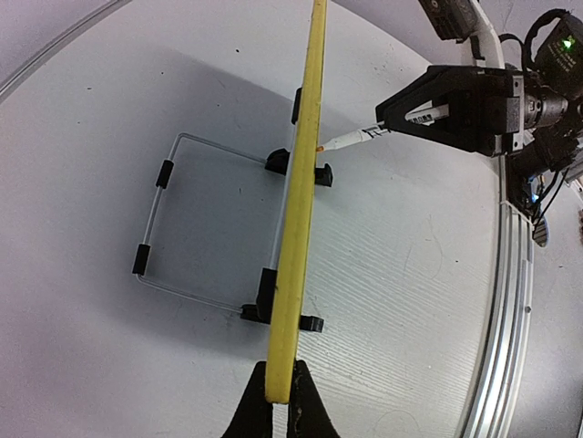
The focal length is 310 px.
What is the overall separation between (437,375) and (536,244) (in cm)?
34.9

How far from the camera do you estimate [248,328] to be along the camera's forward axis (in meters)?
0.264

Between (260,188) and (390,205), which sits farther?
(390,205)

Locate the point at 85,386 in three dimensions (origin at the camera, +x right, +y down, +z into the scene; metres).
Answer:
(-0.170, 0.148, 0.199)

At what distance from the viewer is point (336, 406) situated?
255 millimetres

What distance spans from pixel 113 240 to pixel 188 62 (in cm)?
24.8

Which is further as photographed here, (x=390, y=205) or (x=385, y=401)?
(x=390, y=205)

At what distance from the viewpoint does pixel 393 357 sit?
0.954 feet

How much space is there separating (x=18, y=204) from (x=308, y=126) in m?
0.314

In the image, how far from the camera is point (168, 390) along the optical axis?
22.2 centimetres

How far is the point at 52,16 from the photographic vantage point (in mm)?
308

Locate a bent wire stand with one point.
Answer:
[165, 173]

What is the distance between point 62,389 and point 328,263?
0.932 ft

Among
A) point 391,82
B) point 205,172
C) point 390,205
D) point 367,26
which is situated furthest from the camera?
point 367,26

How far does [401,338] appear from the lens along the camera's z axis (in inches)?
11.88

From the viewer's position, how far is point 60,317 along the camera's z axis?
0.215 m

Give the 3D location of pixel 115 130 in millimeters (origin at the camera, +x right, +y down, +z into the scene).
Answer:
(-184, -91, 297)

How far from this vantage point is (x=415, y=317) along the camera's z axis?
31.7 centimetres
